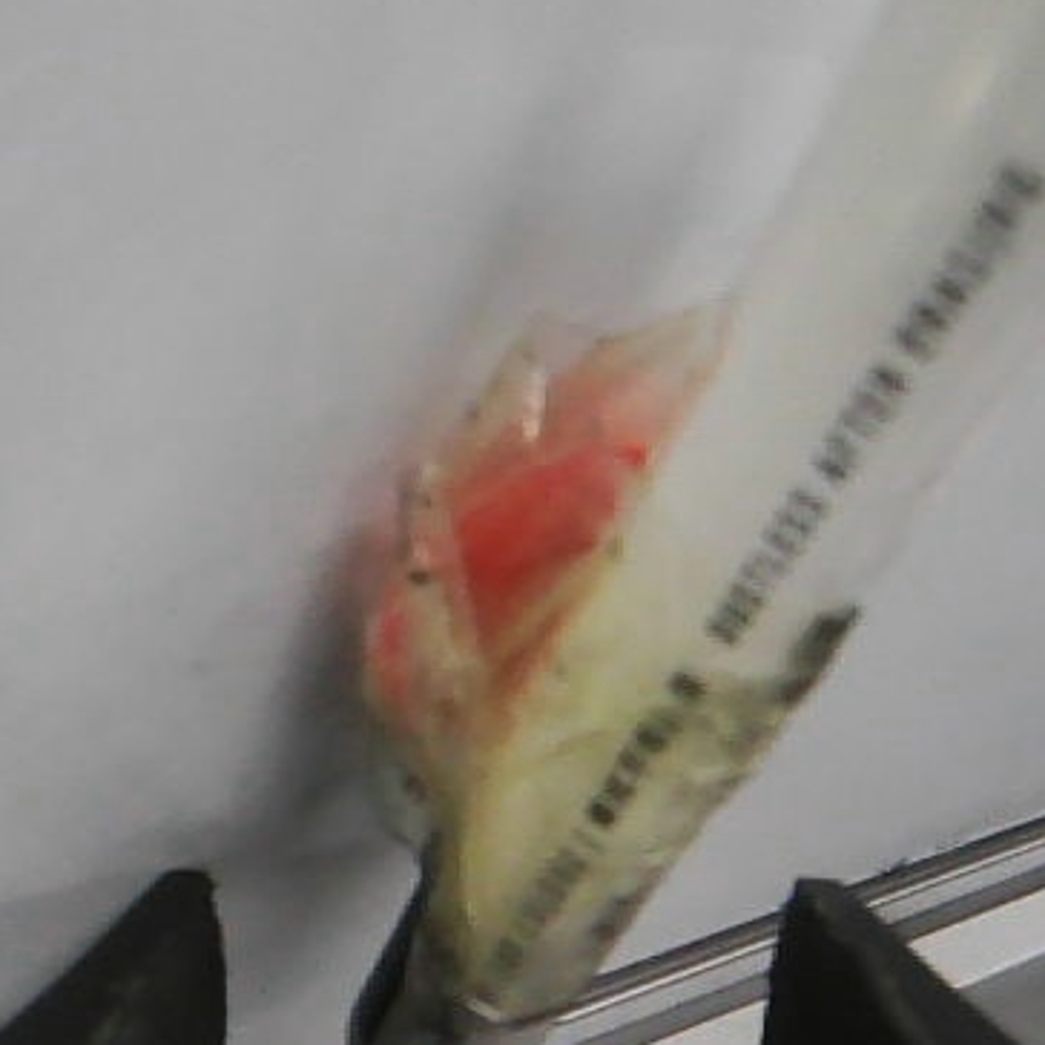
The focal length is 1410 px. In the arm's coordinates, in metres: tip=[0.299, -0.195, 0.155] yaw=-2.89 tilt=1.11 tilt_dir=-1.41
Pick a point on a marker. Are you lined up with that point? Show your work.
Marker: at (842, 423)
Where the gripper would land if lowered vertically: (496, 971)
Offset right in the image ≈ 0.005 m
Offset up in the image ≈ -0.002 m
Image right, in the arm's axes = (cos(yaw), sin(yaw)) = (cos(-2.89), sin(-2.89)) = (-0.969, -0.249)
Image up, in the arm's axes = (-sin(yaw), cos(yaw)) = (0.249, -0.969)
Move = offset right · image right + offset up · image up = 0.005 · (-0.969, -0.249) + (-0.002) · (0.249, -0.969) = (-0.005, 0.001) m
Target = tip + move = (0.299, -0.195) + (-0.005, 0.001) = (0.294, -0.194) m
Distance to move = √((-0.005)² + 0.001²) = 0.005 m
Lined up (within 0.02 m)? 0.005 < 0.02, so yes
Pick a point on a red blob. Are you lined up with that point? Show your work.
Red blob: at (529, 529)
Where the gripper would land if lowered vertically: (496, 971)
Offset right in the image ≈ -0.007 m (measured parallel to the ground, though from here the point appears right of the landing spot)
Offset up in the image ≈ 0.007 m
Image right, in the arm's axes = (cos(yaw), sin(yaw)) = (cos(-2.89), sin(-2.89)) = (-0.969, -0.249)
Image up, in the arm's axes = (-sin(yaw), cos(yaw)) = (0.249, -0.969)
Move = offset right · image right + offset up · image up = -0.007 · (-0.969, -0.249) + 0.007 · (0.249, -0.969) = (0.009, -0.005) m
Target = tip + move = (0.299, -0.195) + (0.009, -0.005) = (0.308, -0.200) m
Distance to move = √(0.009² + (-0.005)²) = 0.010 m
Lined up (within 0.02 m)? 0.010 < 0.02, so yes
